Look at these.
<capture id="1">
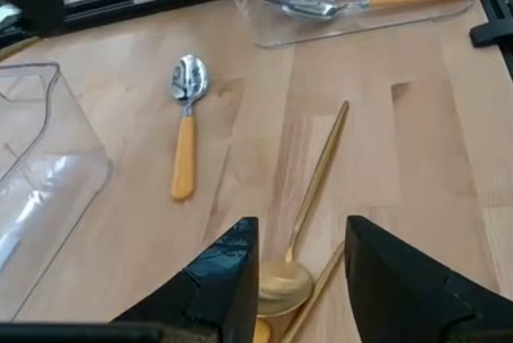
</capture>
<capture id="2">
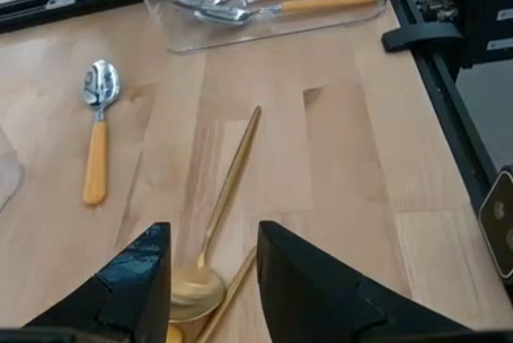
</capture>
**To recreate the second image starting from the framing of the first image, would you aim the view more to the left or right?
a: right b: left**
a

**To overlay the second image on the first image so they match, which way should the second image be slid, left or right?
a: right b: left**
a

